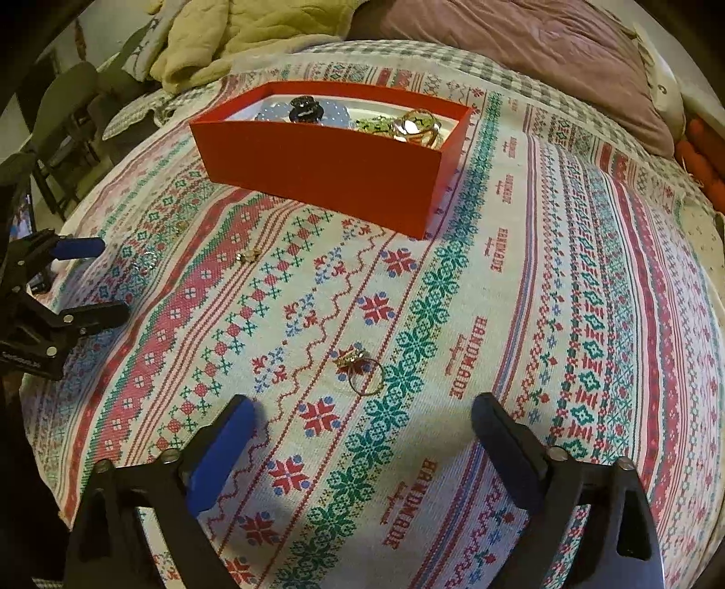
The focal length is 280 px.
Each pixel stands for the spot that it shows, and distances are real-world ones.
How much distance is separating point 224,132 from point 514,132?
26.4 centimetres

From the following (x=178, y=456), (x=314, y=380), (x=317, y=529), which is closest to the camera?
(x=178, y=456)

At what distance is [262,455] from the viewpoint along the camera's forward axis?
0.322 ft

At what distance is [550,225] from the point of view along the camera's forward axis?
0.15m

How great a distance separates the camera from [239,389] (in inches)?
4.38

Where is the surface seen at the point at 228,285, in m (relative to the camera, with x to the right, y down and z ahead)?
(-0.073, -0.018, 0.138)

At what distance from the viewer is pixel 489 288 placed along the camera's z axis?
13.2 centimetres

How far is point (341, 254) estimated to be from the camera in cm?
14.4

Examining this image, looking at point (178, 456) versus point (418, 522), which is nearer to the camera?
point (178, 456)

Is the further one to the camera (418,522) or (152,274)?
(152,274)

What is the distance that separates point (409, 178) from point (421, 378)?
91 mm

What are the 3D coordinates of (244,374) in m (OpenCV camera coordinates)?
(-0.053, 0.025, 0.115)

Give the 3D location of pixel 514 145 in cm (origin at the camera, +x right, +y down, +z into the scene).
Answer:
(14.1, -16.3, 19.8)

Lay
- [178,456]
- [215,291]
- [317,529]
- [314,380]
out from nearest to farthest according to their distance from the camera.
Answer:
[178,456] → [317,529] → [314,380] → [215,291]

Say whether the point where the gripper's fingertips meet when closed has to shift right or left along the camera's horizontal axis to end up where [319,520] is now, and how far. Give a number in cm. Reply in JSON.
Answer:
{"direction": "left", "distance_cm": 1.8}

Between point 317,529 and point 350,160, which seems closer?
point 317,529

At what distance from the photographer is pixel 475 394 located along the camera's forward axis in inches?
4.33

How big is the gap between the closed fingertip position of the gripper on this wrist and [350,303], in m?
0.04

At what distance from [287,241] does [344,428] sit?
0.339 ft

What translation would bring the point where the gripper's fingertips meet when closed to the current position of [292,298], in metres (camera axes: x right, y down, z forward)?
(-0.036, -0.046, 0.005)

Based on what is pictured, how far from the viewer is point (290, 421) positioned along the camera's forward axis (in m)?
0.11

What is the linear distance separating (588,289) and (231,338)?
0.663 ft

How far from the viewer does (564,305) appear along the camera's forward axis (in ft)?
0.41

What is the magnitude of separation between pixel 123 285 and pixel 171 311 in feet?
0.20

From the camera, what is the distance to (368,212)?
14.9cm

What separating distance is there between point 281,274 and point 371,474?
10.5cm

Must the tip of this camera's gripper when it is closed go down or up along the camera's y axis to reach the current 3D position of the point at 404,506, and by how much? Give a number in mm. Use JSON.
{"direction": "down", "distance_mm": 36}
